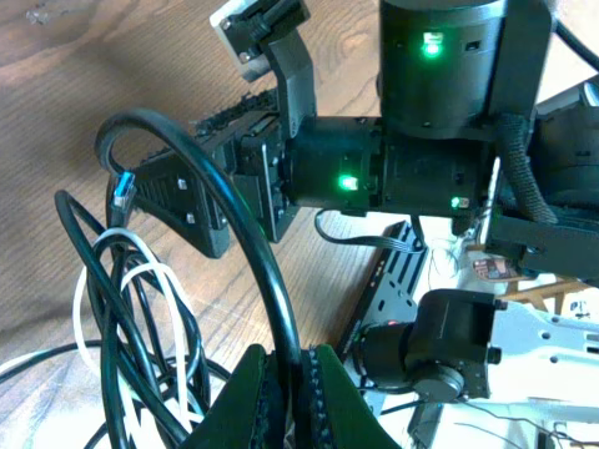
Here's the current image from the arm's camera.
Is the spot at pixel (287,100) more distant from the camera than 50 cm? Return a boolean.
false
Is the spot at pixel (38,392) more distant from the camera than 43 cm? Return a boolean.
false
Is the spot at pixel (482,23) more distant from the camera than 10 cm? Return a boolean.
true
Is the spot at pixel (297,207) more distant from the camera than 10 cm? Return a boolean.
true
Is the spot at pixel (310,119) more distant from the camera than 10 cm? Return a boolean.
true
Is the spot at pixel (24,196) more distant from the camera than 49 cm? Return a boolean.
false
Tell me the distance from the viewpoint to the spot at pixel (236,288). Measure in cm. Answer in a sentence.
Looking through the camera, the spot at pixel (236,288) is about 39.5 cm away.
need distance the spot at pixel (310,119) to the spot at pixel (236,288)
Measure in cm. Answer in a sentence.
A string stretched from the spot at pixel (310,119) to the spot at pixel (236,288) would measure 21.3 cm.
